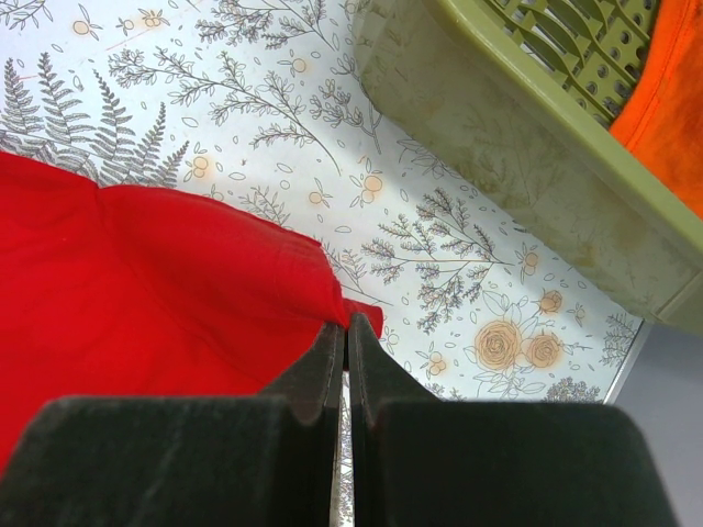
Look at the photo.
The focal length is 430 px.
Which is nearer to us in this shot, pixel 465,290 or the red cloth located at 165,275?
Answer:
red cloth located at 165,275
depth from camera for pixel 301,137
Give it in centimetres. A rough figure will do.
Answer:
29
How far is pixel 40,182 from me, looking through this camera, in centimetres? A rough figure will do.
Answer:
26
Say whether pixel 82,141 is located less than 50 cm from the camera that shot this. (yes/no)
Answer:
Yes.
How far is pixel 668,169 from me, looking through this camera, in centimetres? A rough figure will do.
Answer:
30
